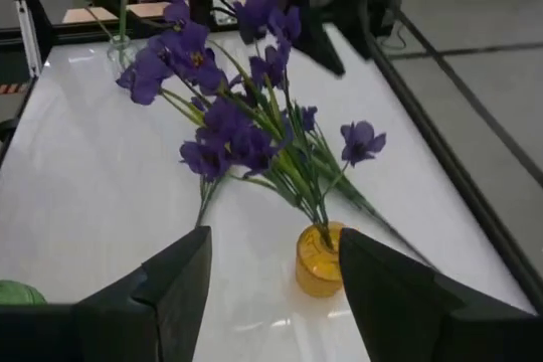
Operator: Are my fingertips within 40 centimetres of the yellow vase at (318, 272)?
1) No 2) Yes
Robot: 2
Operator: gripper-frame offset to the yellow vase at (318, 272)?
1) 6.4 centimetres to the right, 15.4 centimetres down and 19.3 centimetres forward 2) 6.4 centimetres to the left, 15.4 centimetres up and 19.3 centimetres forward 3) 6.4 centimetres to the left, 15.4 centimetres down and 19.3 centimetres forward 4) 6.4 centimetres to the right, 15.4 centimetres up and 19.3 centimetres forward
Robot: 1
